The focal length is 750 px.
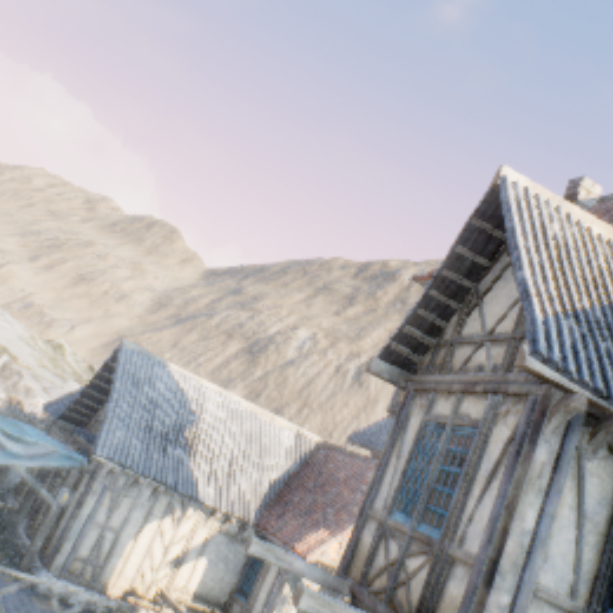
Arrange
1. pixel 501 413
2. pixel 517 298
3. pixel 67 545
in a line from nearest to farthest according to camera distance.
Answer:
pixel 501 413
pixel 517 298
pixel 67 545

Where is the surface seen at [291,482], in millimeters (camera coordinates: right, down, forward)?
(-402, 5250, 24790)

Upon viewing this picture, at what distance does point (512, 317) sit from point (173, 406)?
1534 centimetres

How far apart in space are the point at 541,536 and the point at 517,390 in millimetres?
1610

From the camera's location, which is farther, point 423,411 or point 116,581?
point 116,581

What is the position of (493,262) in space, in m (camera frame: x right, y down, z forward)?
(2.81, -0.71, 11.17)

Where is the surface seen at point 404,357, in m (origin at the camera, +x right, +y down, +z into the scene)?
(1.60, 0.72, 12.30)

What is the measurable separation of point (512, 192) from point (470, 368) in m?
2.53

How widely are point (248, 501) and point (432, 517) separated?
14.5 m

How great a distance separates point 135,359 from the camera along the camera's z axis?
23467 millimetres

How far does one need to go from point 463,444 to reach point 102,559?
14.7 metres

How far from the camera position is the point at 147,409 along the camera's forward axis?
22.7 m

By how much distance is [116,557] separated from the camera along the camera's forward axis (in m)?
21.7

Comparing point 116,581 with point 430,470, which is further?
point 116,581

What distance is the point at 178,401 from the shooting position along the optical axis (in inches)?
934

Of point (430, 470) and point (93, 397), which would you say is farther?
point (93, 397)

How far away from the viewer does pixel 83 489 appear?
2141 cm

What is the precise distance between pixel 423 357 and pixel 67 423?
16.1 m

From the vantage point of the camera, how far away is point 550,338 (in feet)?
26.4

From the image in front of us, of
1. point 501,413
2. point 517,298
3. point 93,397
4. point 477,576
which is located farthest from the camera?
point 93,397

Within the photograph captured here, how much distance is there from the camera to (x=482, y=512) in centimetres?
866

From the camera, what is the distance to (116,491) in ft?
70.7

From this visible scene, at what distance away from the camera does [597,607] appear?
811 cm
